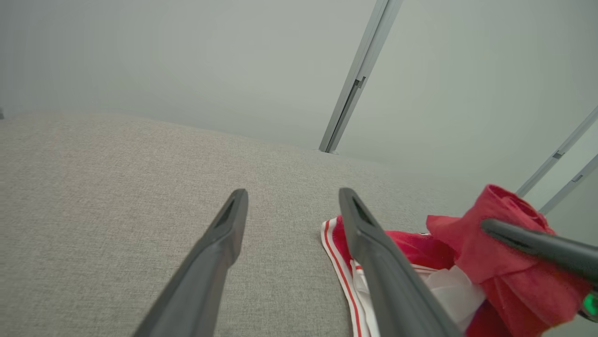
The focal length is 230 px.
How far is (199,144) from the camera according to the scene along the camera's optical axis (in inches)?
14.89

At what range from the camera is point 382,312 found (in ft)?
0.201

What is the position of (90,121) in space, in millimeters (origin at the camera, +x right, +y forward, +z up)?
(-334, 363, 65)

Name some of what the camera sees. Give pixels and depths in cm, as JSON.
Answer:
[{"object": "garment", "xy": [467, 252], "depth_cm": 16.7}]

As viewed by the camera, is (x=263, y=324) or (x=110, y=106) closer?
(x=263, y=324)

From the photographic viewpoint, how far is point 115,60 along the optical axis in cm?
56.0

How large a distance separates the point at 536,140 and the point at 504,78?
1.178 ft

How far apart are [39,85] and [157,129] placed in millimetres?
487

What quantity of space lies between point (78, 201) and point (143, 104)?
500mm

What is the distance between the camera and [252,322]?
17.8 cm

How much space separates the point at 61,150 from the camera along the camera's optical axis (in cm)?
27.8

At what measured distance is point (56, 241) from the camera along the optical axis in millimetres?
184

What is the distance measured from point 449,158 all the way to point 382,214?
703 millimetres

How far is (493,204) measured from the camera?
0.528 ft

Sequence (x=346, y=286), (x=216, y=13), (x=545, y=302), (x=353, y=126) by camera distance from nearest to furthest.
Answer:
(x=545, y=302) < (x=346, y=286) < (x=216, y=13) < (x=353, y=126)

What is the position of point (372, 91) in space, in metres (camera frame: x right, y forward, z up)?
(0.229, 0.700, 0.214)

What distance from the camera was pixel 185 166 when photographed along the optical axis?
310 millimetres

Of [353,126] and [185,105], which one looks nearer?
[185,105]
